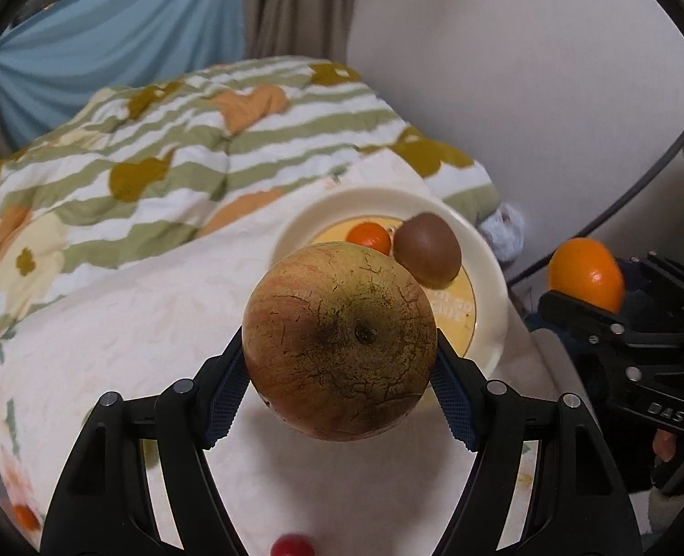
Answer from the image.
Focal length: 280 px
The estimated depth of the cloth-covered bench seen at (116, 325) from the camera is 18.7 centimetres.
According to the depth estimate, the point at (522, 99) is 47.2 centimetres from the camera.
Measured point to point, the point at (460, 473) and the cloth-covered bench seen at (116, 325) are 31.4 centimetres apart.
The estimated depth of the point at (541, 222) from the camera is 58.8 centimetres.
